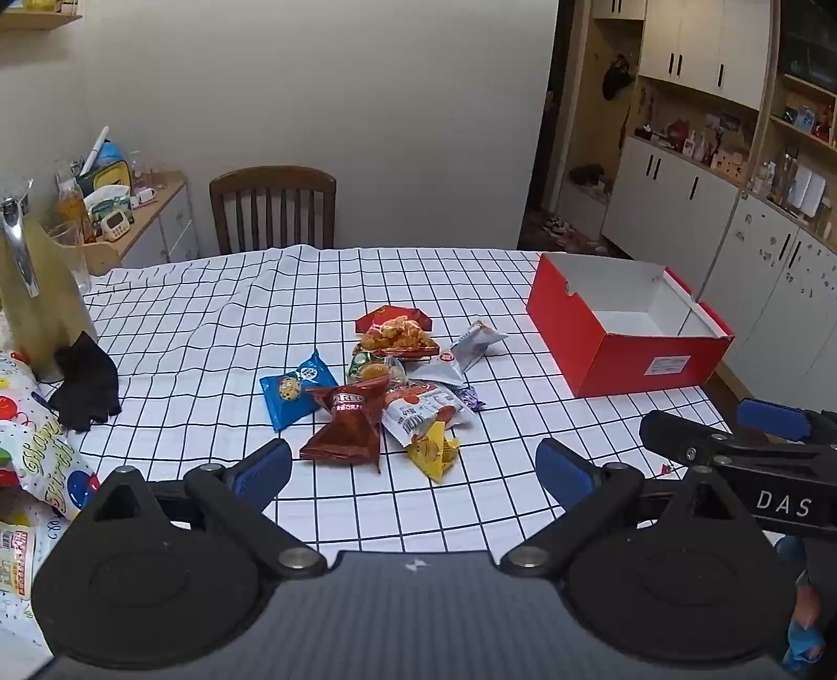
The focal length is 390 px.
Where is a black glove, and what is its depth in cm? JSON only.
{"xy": [88, 393], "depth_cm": 36.9}
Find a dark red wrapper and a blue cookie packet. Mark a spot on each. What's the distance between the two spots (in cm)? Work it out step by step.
Dark red wrapper: at (350, 438), depth: about 36.7 cm
Blue cookie packet: at (289, 402), depth: about 40.8 cm
Offset across the image: about 7.9 cm
Depth offset = 40.8 - 36.7 = 4.1 cm
Total distance = sqrt(offset across the image^2 + depth offset^2) = sqrt(7.9^2 + 4.1^2) = 8.9 cm
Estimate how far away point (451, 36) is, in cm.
100.1
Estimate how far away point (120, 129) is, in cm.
88.3
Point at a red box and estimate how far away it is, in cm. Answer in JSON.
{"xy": [667, 343], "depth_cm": 43.5}
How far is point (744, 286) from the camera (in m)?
1.470
